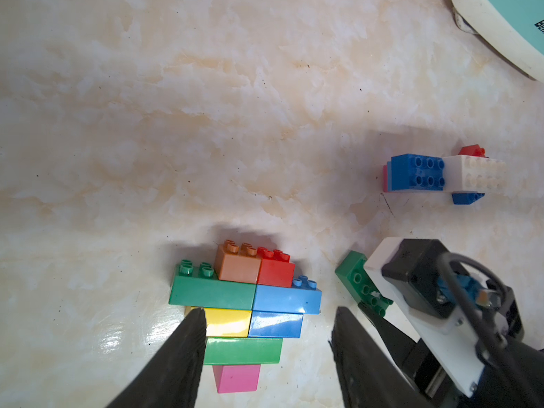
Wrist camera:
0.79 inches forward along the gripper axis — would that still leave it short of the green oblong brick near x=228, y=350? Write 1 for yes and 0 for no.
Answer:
1
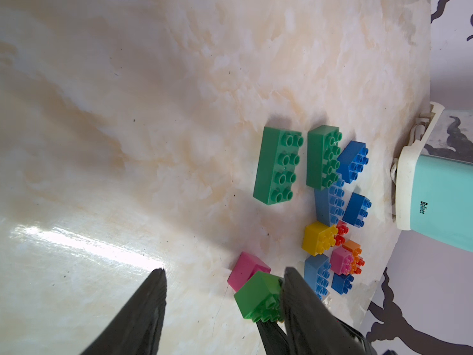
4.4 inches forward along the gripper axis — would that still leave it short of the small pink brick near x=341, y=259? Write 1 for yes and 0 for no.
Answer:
1
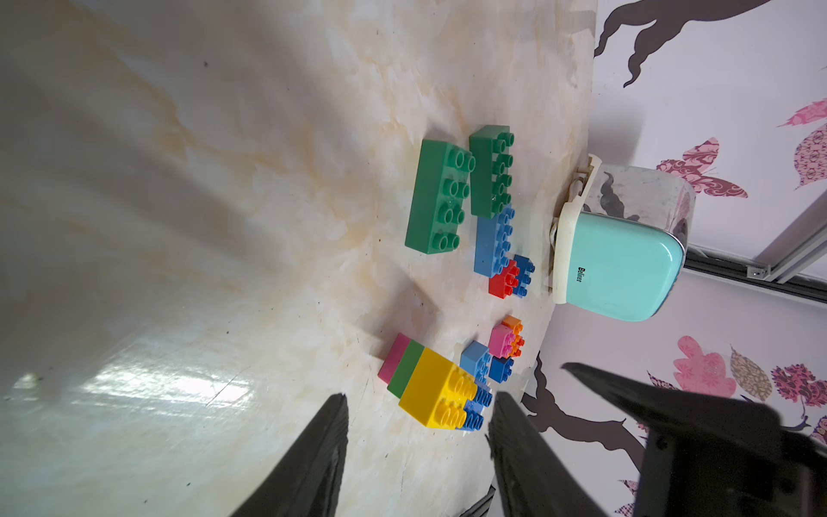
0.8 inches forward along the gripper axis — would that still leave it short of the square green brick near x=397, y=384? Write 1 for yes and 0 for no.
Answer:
1
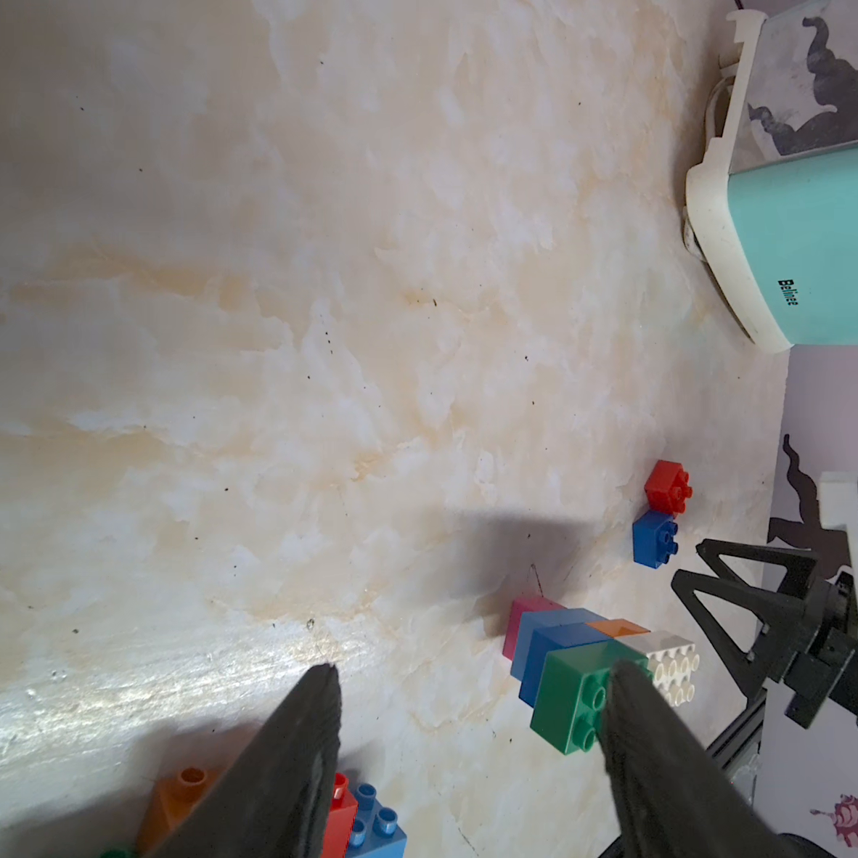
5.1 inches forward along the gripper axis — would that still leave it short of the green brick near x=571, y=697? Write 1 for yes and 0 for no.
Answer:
0
